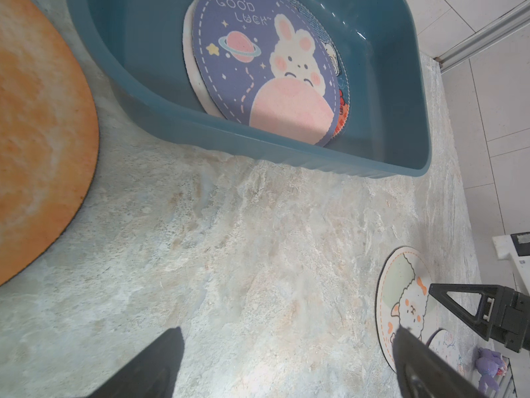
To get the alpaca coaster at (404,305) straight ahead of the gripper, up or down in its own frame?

Down

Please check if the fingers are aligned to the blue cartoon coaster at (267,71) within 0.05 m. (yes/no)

No

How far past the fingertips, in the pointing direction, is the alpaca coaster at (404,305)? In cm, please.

16.7 cm

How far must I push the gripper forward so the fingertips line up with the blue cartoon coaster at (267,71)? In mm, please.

197 mm

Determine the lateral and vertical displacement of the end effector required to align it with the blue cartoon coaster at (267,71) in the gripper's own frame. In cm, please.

Left by 2.4 cm; up by 9.9 cm

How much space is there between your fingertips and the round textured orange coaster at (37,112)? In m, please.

0.189 m

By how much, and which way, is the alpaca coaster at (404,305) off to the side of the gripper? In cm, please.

Right by 16.8 cm

